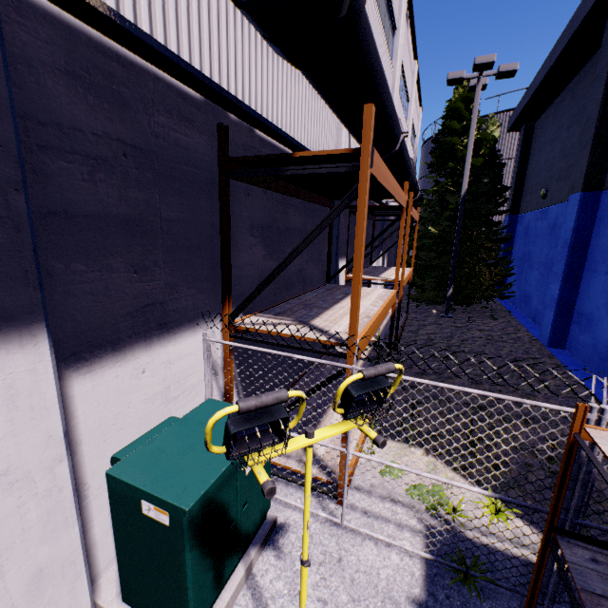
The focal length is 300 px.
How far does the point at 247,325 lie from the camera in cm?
432

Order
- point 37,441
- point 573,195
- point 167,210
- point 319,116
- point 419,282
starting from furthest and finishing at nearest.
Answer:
point 419,282
point 573,195
point 319,116
point 167,210
point 37,441

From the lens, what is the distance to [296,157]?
11.6 feet

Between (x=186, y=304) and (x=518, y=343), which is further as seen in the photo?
(x=518, y=343)

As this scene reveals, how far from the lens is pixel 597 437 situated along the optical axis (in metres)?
2.28

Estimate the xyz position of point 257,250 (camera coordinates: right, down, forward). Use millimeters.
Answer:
(-755, -879, 4980)

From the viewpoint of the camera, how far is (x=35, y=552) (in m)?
2.23

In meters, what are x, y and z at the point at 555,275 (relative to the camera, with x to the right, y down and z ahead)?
(8.61, -0.96, 10.41)

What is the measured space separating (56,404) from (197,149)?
9.46 feet

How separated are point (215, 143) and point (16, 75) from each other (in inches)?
79.0

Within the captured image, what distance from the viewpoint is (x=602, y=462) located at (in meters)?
5.06

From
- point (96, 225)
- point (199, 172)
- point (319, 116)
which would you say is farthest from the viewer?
point (319, 116)

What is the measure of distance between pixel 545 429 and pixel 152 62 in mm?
8255

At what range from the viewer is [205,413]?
3.34 meters

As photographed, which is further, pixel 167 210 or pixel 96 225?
pixel 167 210

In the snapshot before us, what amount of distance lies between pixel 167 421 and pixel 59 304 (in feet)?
5.72

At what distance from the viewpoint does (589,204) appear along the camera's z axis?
9250 mm

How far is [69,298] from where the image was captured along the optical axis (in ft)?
8.01

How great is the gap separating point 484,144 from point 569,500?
1638 centimetres

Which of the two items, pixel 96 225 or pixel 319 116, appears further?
pixel 319 116

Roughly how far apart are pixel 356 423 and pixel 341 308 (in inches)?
147

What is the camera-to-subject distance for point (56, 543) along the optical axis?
2361 millimetres

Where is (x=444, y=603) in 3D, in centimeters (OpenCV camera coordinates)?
(139, 298, 302)
